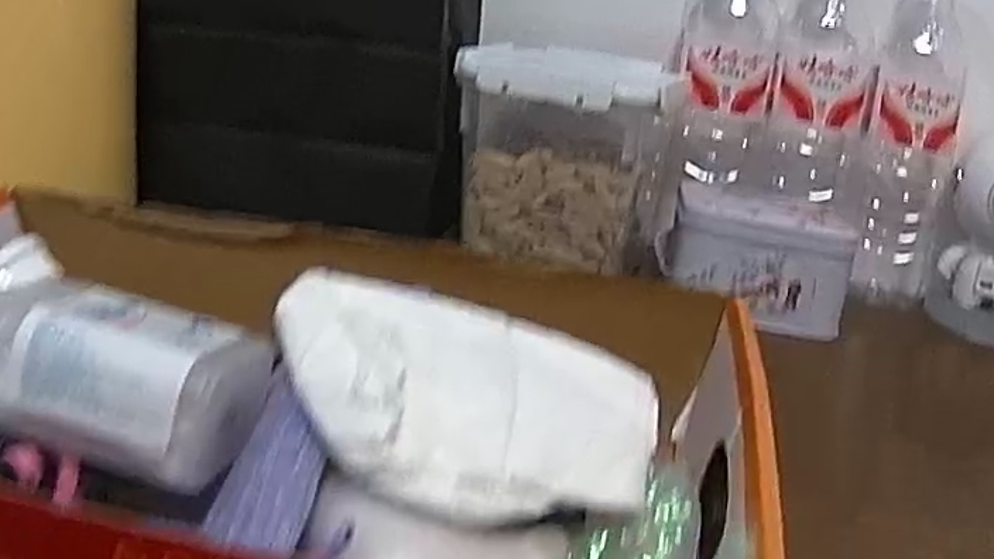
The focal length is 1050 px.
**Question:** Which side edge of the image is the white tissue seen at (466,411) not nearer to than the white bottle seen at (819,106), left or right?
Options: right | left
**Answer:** right

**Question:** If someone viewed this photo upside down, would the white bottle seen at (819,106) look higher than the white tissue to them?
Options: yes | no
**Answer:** no

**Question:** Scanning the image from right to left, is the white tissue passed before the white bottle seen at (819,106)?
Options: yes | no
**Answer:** no

